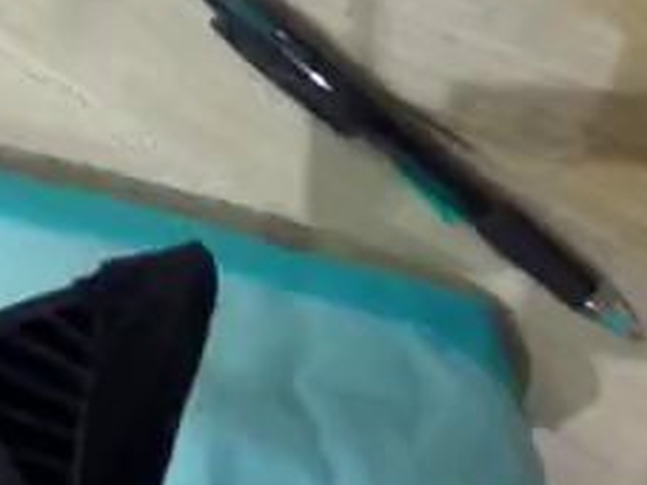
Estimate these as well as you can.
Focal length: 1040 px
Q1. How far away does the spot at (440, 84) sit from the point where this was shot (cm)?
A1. 26.1cm

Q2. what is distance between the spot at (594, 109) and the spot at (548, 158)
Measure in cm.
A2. 1.7cm

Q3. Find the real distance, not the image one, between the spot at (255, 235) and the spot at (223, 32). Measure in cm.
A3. 5.9cm

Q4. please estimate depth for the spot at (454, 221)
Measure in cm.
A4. 27.1cm

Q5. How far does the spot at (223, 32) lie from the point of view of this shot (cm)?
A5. 26.9cm

